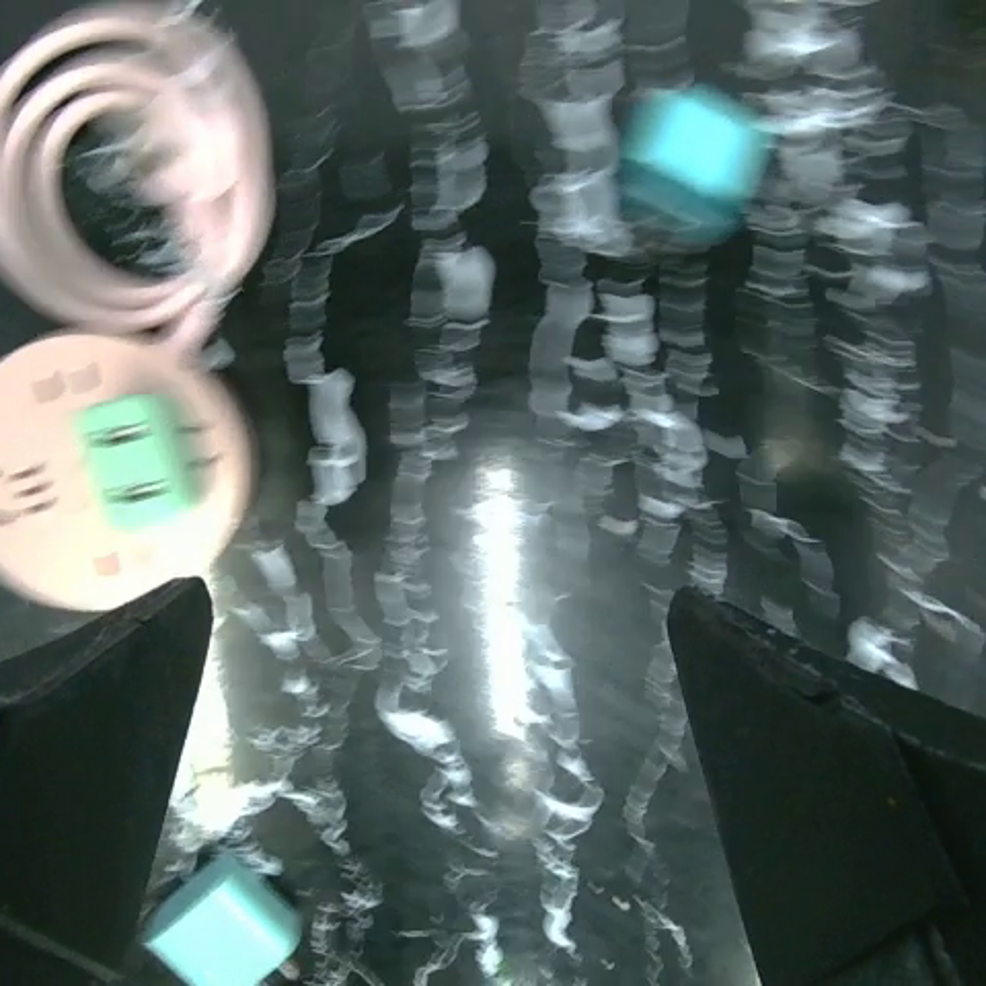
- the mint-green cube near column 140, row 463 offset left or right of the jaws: 91mm left
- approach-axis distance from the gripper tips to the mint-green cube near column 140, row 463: 80mm
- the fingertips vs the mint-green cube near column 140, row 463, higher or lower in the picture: lower
